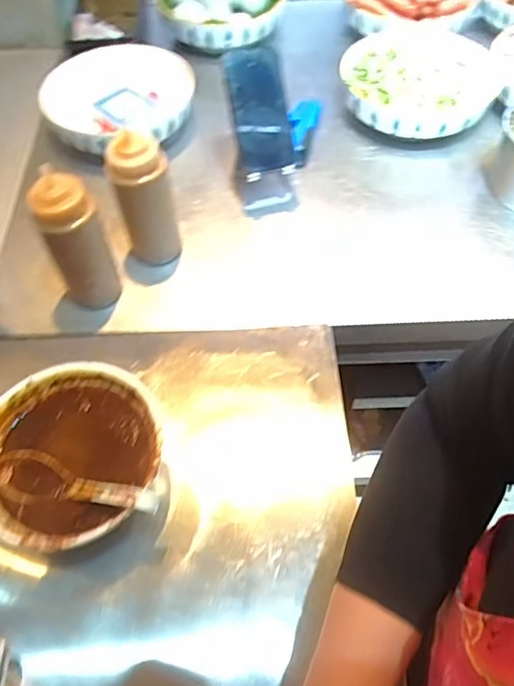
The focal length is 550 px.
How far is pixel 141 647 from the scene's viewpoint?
0.477 metres

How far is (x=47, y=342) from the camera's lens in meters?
0.660

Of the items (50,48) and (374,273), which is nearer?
(374,273)

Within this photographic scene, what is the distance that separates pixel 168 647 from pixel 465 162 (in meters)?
0.733

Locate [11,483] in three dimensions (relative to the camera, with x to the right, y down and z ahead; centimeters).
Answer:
(-22.9, 13.1, 51.4)

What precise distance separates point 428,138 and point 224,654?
2.354ft

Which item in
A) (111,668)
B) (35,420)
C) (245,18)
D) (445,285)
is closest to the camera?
(111,668)

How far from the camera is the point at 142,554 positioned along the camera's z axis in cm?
51.1

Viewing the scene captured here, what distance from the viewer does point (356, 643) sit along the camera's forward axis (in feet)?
0.970

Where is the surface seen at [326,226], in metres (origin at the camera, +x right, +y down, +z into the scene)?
(0.097, -0.162, 0.768)

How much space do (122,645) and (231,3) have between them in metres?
1.027

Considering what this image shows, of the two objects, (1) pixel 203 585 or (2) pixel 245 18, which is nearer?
(1) pixel 203 585

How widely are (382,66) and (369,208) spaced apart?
0.764 ft

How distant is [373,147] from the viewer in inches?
32.83

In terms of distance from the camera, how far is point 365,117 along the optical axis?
2.686 ft

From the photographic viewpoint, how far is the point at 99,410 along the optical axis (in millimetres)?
555

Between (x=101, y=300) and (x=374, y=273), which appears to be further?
(x=374, y=273)

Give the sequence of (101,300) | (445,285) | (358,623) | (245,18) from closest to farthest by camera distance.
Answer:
(358,623), (101,300), (445,285), (245,18)

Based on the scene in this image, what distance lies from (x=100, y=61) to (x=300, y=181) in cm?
38.9

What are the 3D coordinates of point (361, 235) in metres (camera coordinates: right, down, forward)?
(0.145, -0.149, 0.765)

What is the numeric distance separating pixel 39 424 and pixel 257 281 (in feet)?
1.120

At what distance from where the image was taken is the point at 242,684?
478 mm

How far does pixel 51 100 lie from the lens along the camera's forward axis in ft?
2.845
